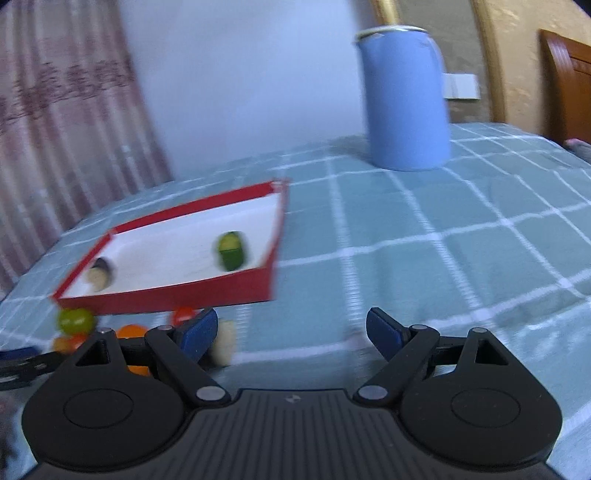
What is the distance between the camera and the spot at pixel (390, 273)?
a) 215 millimeters b) 101 millimeters
a) 215 millimeters

Quick sanity check: the spot at pixel (196, 86) more than 2000 millimeters out from the camera?
a) No b) Yes
a) No

Camera-to-spot at pixel (88, 120) range?
a) 925 millimeters b) 387 millimeters c) 251 millimeters d) 599 millimeters
a) 925 millimeters

What distance is there between the spot at pixel (433, 212) and the spot at pixel (196, 86)?
a) 2901 millimeters b) 781 millimeters c) 1210 millimeters d) 1874 millimeters
c) 1210 millimeters

The spot at pixel (433, 212) and the spot at pixel (279, 42): how much farther off is the second one?
a) 288 millimeters b) 592 millimeters
b) 592 millimeters

From the camera, how far is the spot at pixel (428, 73)?
a) 72 millimeters b) 149 millimeters c) 310 millimeters d) 35 millimeters
c) 310 millimeters

camera to the spot at pixel (267, 111) distance pls
a) 1949 millimeters b) 1058 millimeters
b) 1058 millimeters

